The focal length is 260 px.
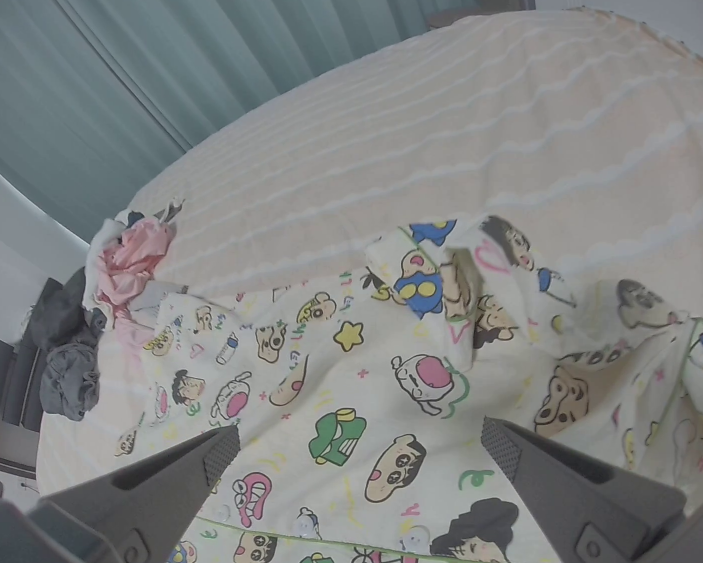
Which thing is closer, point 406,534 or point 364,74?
point 406,534

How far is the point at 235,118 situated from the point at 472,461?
1557 millimetres

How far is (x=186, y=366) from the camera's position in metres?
0.269

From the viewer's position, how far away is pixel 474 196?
241 mm

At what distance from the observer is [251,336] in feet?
0.824

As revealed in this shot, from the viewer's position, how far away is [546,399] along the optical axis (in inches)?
4.46

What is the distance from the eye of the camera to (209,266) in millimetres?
377

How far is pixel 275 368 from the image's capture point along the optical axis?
0.220m

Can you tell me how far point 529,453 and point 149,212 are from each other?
1090mm

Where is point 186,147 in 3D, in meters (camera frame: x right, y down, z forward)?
(-0.940, -0.775, 1.244)

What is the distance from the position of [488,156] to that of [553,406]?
0.260 m

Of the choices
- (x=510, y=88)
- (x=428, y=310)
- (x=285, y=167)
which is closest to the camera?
(x=428, y=310)

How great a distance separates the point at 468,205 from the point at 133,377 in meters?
0.528

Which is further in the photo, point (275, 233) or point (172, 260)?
point (172, 260)

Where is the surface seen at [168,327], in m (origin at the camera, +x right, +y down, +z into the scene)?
(-0.254, 0.060, 0.310)

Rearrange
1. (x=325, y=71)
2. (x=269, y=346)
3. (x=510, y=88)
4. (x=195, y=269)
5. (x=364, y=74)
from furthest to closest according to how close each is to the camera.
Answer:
(x=325, y=71), (x=364, y=74), (x=195, y=269), (x=510, y=88), (x=269, y=346)

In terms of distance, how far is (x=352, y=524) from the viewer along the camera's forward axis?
12.8 centimetres

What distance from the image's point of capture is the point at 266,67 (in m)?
0.966

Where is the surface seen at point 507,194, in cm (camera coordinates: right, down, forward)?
(15.1, -8.5, 22.2)

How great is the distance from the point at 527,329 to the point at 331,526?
0.608ft

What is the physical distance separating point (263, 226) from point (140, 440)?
0.331 metres

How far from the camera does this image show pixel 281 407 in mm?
198

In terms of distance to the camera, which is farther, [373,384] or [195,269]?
[195,269]
